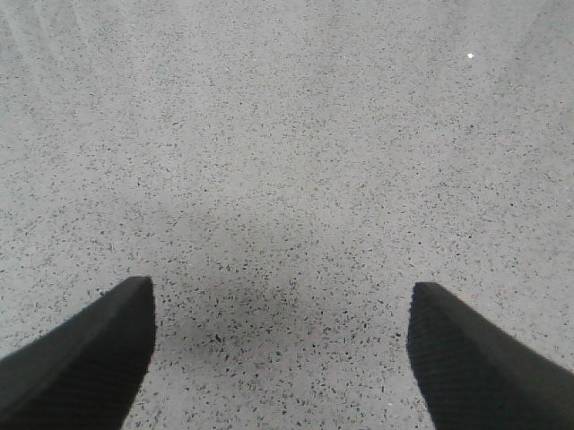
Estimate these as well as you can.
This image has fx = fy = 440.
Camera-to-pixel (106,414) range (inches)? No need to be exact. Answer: Approx. 4 inches.
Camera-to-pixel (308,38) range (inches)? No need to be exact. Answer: Approx. 19 inches.
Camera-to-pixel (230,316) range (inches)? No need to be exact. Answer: Approx. 12 inches.
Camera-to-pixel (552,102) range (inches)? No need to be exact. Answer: Approx. 17 inches.
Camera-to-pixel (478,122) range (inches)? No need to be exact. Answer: Approx. 16 inches.
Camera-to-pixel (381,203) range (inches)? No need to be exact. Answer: Approx. 14 inches.
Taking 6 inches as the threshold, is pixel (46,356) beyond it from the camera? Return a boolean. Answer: False
